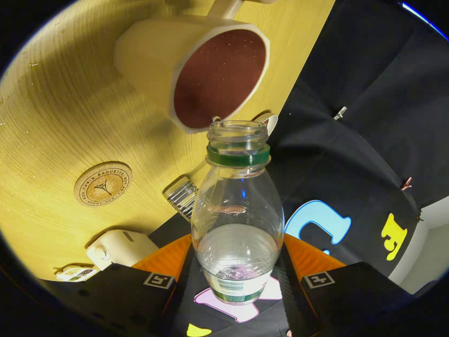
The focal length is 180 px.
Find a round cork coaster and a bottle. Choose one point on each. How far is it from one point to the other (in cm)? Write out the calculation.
Round cork coaster: pixel (95, 196), depth ≈ 18.3 cm
Bottle: pixel (238, 207), depth ≈ 8.9 cm
Gap across the image ≈ 20.5 cm
Depth gap = 18.3 - 8.9 = 9.4 cm
Distance = √(gap across the image² + depth gap²) = √(20.5² + 9.4²) = 22.6 cm
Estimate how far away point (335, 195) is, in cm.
69.7
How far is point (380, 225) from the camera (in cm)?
64.7
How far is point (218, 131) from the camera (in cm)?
8.5
